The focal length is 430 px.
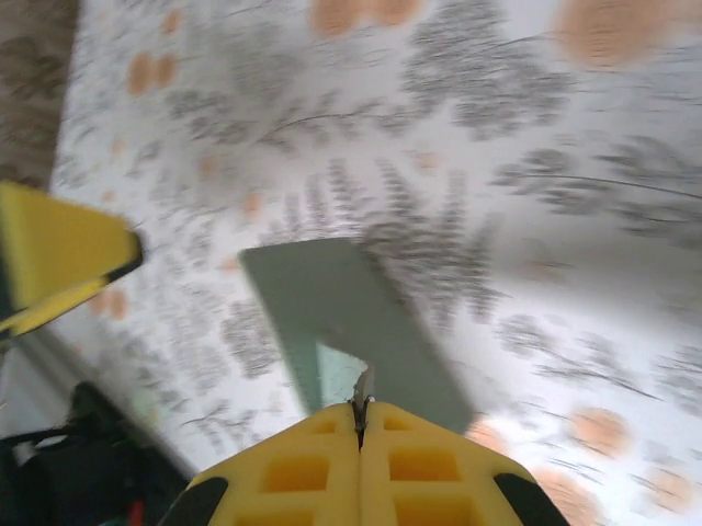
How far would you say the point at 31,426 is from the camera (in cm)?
47.0

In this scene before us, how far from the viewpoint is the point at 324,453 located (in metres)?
0.070

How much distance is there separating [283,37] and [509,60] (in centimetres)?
15.0

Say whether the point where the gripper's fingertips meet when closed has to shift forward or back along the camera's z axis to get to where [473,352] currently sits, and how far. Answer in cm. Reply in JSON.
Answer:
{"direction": "forward", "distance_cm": 9.9}

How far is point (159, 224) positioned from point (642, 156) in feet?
1.054

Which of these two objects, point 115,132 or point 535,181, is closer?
point 535,181

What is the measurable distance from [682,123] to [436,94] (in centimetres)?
10.1

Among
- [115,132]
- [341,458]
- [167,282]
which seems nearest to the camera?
[341,458]

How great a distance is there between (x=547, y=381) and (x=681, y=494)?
5.5cm

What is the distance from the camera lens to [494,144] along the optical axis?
191 millimetres

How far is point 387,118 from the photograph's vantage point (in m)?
0.224

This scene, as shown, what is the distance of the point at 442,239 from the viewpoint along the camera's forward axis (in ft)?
0.669

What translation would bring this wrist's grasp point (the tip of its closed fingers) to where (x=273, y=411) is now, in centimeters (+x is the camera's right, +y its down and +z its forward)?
(-5.1, 5.6, 16.9)

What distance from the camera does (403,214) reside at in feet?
0.709

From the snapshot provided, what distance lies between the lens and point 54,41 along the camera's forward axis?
0.476 metres

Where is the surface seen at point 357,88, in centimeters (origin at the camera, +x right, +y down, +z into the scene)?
(0.2, -9.6, 23.6)

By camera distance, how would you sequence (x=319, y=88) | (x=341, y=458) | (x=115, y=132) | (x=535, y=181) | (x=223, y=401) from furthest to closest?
(x=115, y=132) > (x=223, y=401) > (x=319, y=88) > (x=535, y=181) > (x=341, y=458)

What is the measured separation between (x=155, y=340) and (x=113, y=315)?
7.0 cm

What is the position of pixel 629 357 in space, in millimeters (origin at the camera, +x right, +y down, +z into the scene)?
(103, 36, 159)

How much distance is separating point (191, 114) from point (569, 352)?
30.0 cm

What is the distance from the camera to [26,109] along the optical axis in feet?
1.561

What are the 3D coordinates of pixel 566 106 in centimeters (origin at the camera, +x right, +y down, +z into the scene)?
(8.7, -6.4, 17.5)

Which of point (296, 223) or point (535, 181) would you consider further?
point (296, 223)

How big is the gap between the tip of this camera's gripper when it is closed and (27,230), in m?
0.104

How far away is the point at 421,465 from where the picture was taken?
71 millimetres

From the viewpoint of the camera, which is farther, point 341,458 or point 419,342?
point 419,342

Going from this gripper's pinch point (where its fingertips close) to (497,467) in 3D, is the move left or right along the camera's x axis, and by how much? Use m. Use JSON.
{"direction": "right", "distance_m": 0.020}
